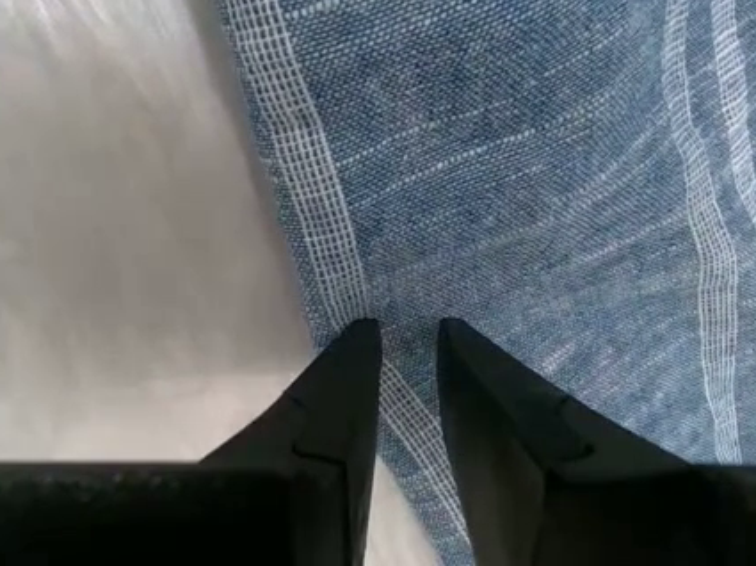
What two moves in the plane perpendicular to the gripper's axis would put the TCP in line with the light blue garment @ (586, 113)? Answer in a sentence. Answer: The alignment correction needed for the light blue garment @ (586, 113) in the end effector's frame is 33 millimetres to the right and 42 millimetres up.
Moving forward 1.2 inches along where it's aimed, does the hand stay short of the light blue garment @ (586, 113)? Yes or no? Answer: no
